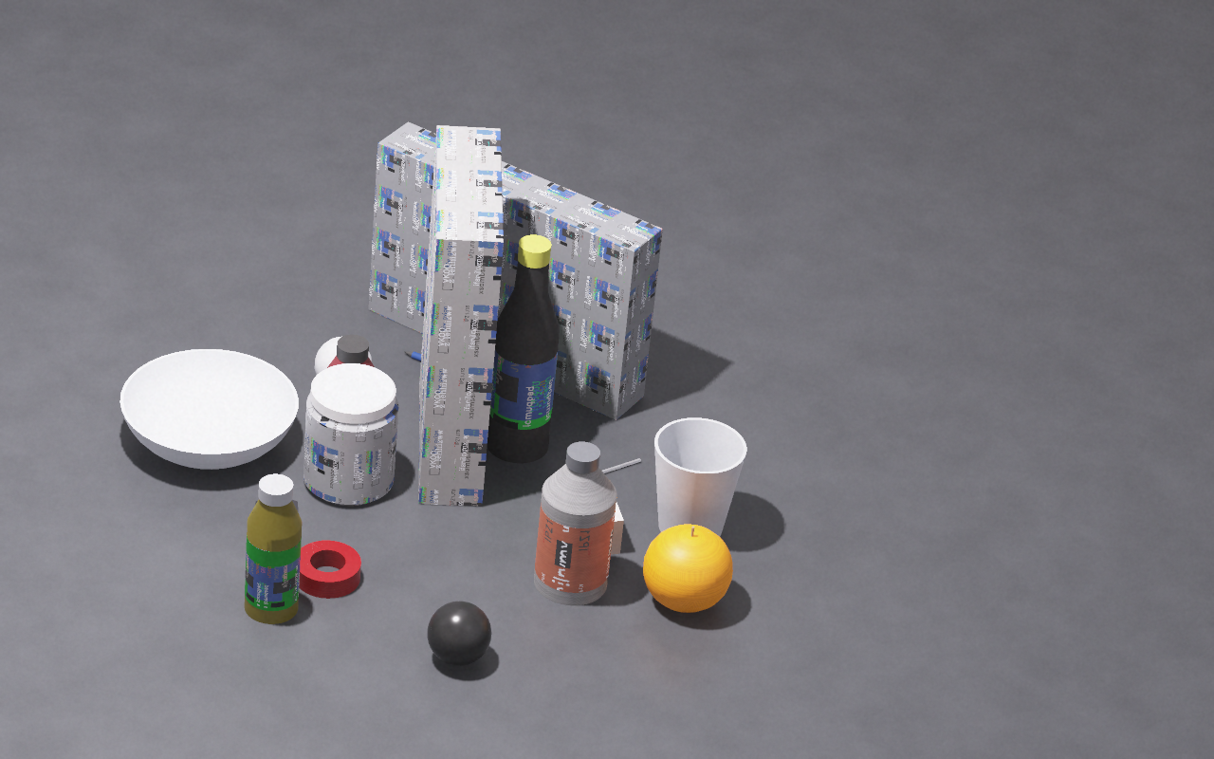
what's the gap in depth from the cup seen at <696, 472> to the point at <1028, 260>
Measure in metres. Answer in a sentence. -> My estimate is 0.51 m.
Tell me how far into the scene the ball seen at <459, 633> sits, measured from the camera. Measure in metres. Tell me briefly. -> Roughly 3.13 m.
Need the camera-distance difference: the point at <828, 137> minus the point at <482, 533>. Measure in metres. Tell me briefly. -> Roughly 0.62 m.
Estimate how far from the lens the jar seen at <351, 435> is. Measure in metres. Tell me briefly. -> About 3.28 m from the camera.
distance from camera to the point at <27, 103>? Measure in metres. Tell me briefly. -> Approximately 3.86 m.
